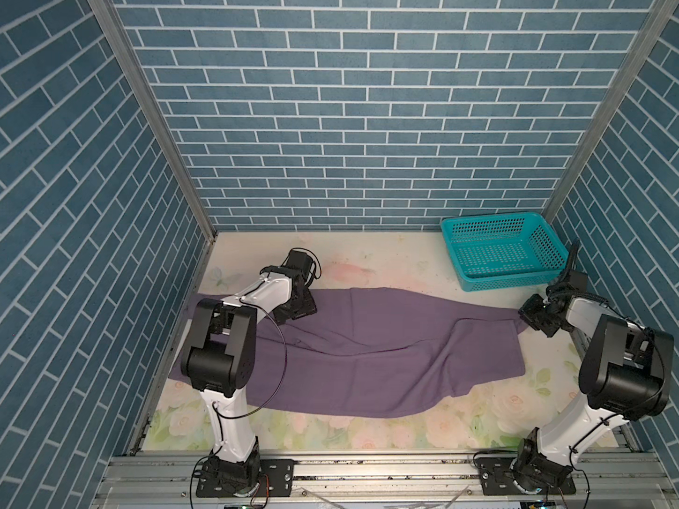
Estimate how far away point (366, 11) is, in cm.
75.4
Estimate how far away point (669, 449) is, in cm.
75.5
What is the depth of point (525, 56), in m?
0.83
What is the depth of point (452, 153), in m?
1.03
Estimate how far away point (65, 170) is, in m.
0.66
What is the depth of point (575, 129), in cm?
97.6
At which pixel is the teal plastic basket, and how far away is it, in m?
(485, 251), 1.188 m
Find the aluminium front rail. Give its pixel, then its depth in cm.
(628, 478), 77.1 cm
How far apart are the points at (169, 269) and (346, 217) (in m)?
0.58
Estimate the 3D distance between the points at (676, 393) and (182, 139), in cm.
136.6
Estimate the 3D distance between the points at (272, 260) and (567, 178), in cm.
97.4
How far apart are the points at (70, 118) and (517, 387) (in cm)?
116.0
